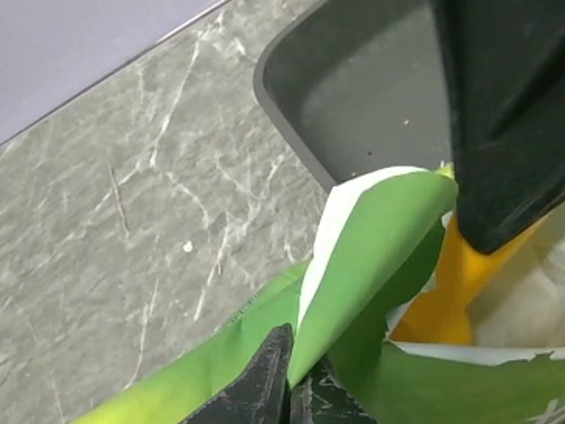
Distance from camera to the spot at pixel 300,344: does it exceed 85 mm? yes
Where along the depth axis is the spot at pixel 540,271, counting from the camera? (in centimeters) 17.5
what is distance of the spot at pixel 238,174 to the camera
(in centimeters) 51.7
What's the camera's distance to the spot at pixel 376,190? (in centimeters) 13.3
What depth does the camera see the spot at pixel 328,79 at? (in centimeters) 52.0
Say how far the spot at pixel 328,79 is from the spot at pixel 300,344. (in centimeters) 42.5
